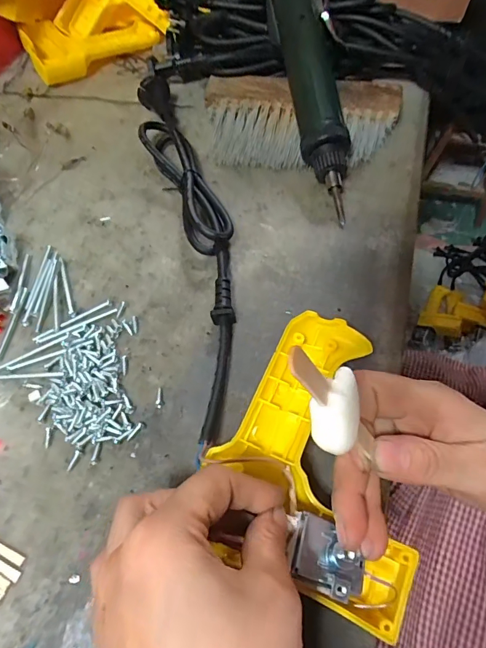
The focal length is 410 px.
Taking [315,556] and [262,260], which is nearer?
[315,556]

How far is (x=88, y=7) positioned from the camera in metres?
0.492

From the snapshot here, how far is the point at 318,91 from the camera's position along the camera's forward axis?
0.347 m

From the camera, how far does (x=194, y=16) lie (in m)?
0.434

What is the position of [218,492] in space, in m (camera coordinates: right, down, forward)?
(-0.010, 0.070, 0.170)

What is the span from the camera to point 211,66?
436mm

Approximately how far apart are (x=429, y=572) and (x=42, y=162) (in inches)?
19.23

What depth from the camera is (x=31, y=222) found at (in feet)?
1.209

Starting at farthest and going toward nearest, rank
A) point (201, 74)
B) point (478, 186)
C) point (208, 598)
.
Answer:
1. point (478, 186)
2. point (201, 74)
3. point (208, 598)

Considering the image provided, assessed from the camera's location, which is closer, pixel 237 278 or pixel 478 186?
pixel 237 278

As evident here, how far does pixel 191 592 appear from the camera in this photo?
0.130 m

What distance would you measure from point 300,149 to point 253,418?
0.251 m

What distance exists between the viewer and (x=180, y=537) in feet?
0.473

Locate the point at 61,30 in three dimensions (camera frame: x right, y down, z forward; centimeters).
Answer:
(-21.7, -35.2, 49.3)

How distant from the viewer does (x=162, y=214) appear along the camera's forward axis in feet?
1.206

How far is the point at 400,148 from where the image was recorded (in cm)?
38.9

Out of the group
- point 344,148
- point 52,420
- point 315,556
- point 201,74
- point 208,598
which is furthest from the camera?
point 201,74

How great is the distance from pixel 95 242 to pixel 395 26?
0.367 meters

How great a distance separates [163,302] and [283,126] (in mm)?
212

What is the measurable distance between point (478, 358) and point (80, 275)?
1.015 meters

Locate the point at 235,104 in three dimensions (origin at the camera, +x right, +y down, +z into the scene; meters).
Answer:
(-0.008, -0.222, 0.415)

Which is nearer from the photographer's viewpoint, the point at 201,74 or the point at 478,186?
the point at 201,74

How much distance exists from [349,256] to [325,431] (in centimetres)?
21.4
